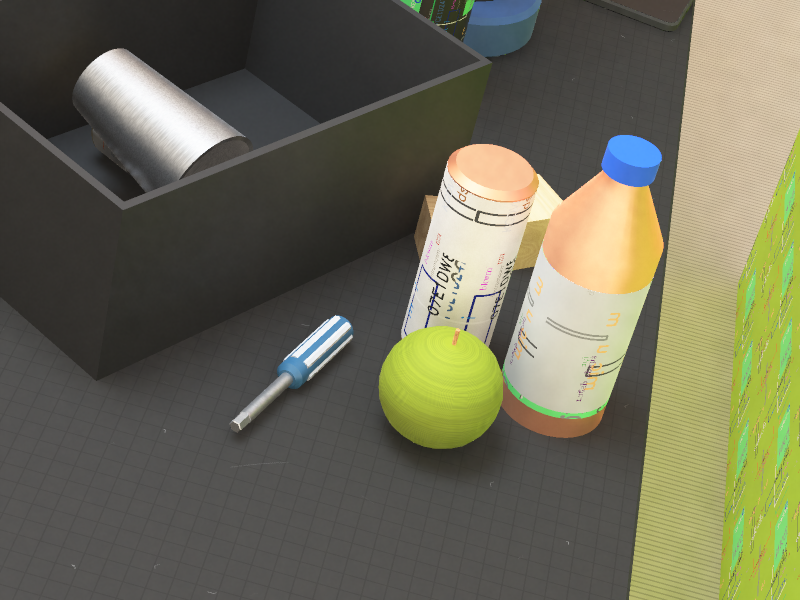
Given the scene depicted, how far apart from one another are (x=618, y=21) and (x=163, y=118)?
0.533 m

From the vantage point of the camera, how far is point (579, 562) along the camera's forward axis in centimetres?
109.0

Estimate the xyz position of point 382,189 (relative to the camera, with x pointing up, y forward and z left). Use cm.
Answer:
(6.8, 123.5, 1.1)

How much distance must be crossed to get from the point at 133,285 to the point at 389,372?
0.149 metres

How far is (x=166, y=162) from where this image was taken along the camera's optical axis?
114.5 centimetres

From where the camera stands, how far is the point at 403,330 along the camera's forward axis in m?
1.198

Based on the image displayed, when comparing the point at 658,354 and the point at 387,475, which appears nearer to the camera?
the point at 387,475

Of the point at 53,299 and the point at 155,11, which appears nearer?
the point at 53,299

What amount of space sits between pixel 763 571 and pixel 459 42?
1.015m

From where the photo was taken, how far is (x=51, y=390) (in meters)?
1.108

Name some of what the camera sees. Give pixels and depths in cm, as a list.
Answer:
- screwdriver [300,365]: 114.2 cm
- bottle [585,296]: 110.4 cm

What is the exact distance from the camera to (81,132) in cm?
130.0

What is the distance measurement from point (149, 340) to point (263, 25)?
319 millimetres

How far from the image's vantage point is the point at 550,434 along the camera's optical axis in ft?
3.825

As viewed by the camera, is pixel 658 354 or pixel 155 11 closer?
pixel 155 11

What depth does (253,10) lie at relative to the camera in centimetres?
137.0

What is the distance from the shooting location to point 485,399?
3.624 ft

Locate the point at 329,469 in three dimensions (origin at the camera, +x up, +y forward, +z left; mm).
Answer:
(-93, 1105, 39)
